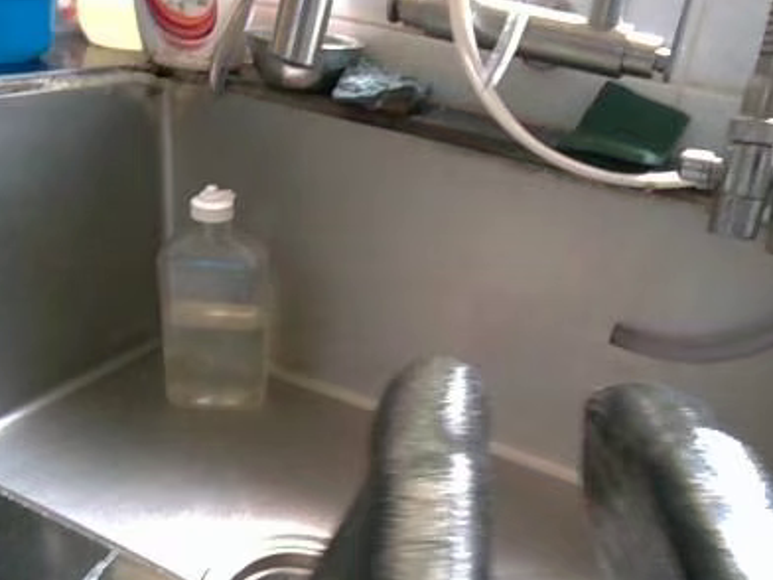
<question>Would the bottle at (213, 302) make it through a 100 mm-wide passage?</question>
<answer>Yes.</answer>
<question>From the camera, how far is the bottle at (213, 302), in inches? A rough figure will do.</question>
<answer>23 in.</answer>
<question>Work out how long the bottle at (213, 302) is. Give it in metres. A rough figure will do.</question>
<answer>0.17 m.</answer>
